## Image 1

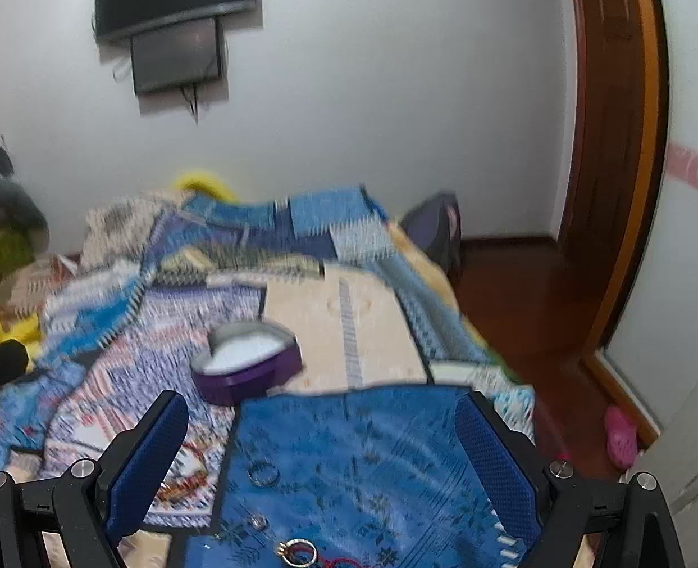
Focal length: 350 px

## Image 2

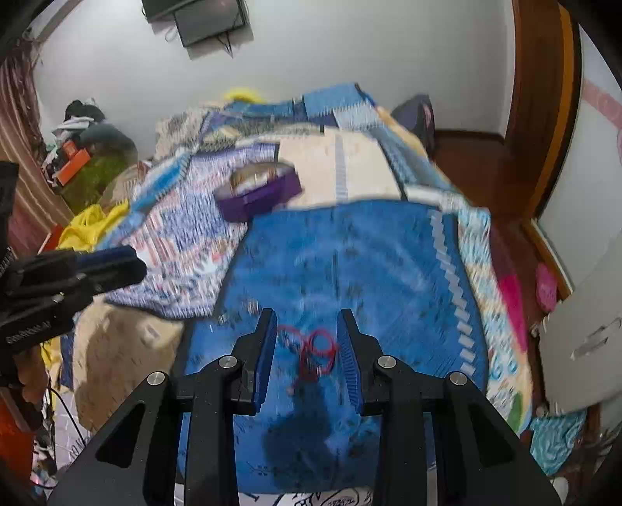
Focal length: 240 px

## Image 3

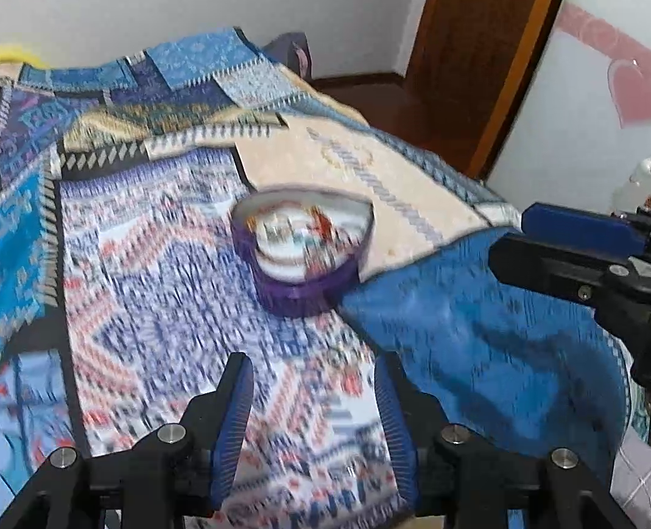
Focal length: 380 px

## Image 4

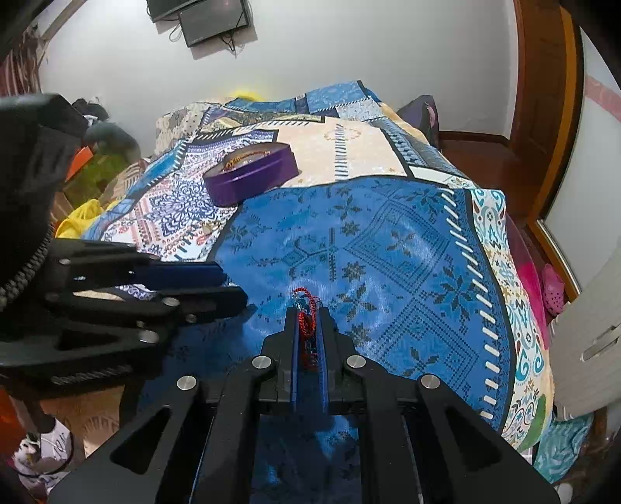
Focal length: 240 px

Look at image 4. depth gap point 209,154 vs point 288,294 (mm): 213
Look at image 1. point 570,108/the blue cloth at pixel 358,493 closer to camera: blue cloth at pixel 358,493
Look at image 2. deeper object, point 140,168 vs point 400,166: point 140,168
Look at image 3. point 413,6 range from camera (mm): 1762
